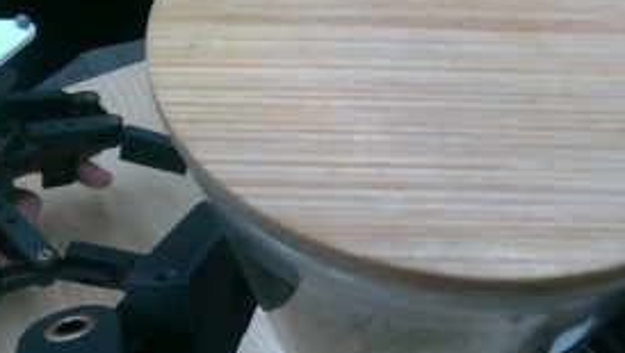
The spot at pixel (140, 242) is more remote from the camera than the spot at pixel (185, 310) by 26.8 centimetres.
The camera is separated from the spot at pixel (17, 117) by 25.1 centimetres.
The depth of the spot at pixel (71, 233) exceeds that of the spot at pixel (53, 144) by 8.9 centimetres.
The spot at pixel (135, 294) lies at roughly 6.8 centimetres from the camera.
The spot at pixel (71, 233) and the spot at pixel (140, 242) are 4.7 centimetres apart.
